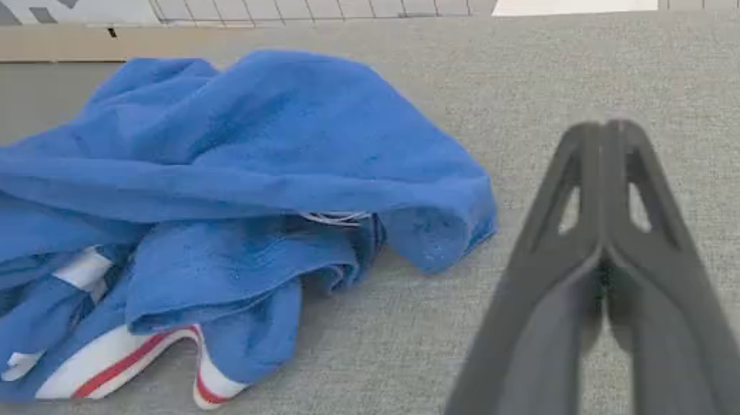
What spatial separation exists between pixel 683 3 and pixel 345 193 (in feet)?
2.57

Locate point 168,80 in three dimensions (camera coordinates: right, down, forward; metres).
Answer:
(-0.081, -0.054, 0.314)

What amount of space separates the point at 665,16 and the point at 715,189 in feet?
0.56

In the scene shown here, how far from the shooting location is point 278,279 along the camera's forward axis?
0.857 ft

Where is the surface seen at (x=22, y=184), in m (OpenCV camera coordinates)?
(-0.108, -0.010, 0.260)

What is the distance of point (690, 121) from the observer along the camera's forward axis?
308mm

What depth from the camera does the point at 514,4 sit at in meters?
0.90

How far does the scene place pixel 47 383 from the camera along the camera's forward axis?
0.29 m

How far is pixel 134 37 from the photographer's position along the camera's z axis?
1.23 m

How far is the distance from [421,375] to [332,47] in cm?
26.3

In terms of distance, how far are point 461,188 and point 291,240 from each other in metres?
0.06

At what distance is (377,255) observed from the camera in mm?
303

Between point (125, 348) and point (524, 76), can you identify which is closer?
point (125, 348)

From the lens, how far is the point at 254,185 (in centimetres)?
25.0

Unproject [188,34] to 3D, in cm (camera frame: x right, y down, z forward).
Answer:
(-28.1, -27.9, 118.8)

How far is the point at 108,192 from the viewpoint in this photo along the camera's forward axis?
256 millimetres

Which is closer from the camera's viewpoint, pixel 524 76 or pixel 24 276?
pixel 24 276

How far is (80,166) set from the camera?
251mm

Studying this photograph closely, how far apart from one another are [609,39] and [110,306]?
11.04 inches

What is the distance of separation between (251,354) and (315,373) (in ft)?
0.08
